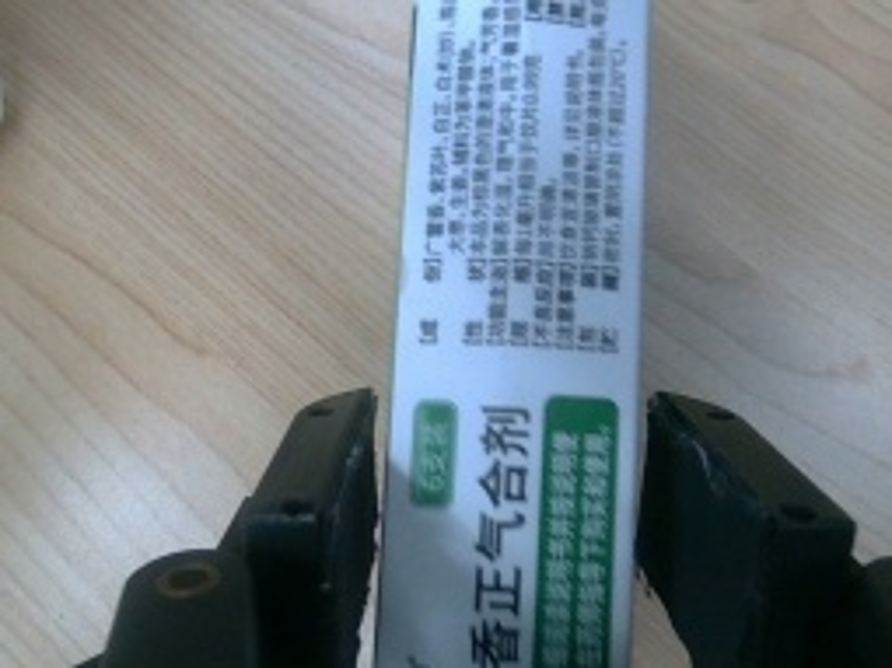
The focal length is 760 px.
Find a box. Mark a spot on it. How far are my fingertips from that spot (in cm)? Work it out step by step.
Where the fingertips would meet: at (496, 463), depth ≈ 11.2 cm
Box: at (519, 264), depth ≈ 8.4 cm
Forward = object depth - fingertip depth = 8.4 - 11.2 = -2.8 cm
Right of the fingertips ≈ 0.0 cm
Down from the fingertips ≈ -2.4 cm
Distance = √(forward² + right² + down²) = √((-2.8)² + 0.0² + (-2.4)²) = 3.7 cm
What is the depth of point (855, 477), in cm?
17.2
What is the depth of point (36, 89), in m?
0.19
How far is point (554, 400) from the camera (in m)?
0.08
